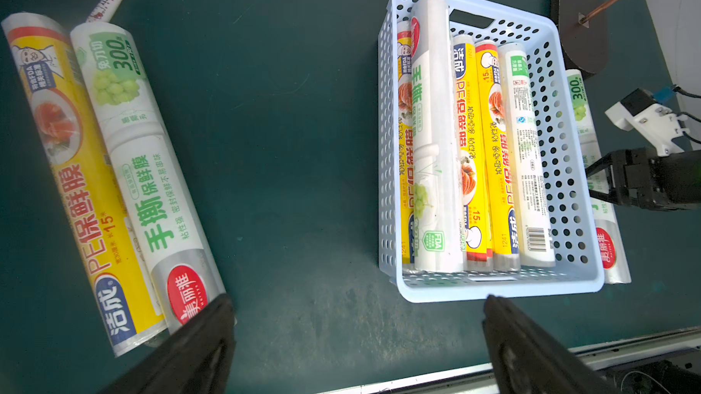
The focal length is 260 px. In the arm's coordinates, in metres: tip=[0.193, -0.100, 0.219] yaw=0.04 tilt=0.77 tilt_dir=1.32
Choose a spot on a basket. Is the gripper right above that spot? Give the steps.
Basket: at (578, 275)
Where the gripper would land: (314, 265)
Gap right in the picture ~ 0.306 m
Gap up in the picture ~ -0.015 m
Picture right, in the arm's axes = (cos(yaw), sin(yaw)) = (cos(0.04), sin(0.04)) = (0.999, 0.040)
Picture up, in the arm's axes = (-sin(yaw), cos(yaw)) = (-0.040, 0.999)
Move = gap right * picture right + gap up * picture up = 0.306 * (0.999, 0.040) + (-0.015) * (-0.040, 0.999) = (0.306, -0.003) m
New position = tip + move = (0.193, -0.100) + (0.306, -0.003) = (0.499, -0.103) m
Distance to move = sqrt(0.306**2 + (-0.003)**2) = 0.306 m
Lined up (within 0.02 m)? 0.306 >= 0.02, so no
